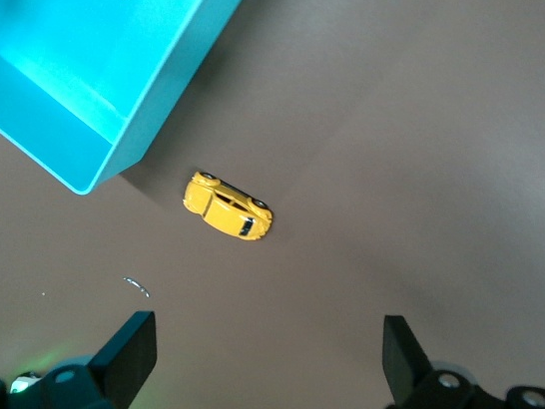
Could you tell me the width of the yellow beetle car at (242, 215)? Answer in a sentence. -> A grasp on the yellow beetle car at (242, 215) requires a jaw opening of about 5.0 centimetres.
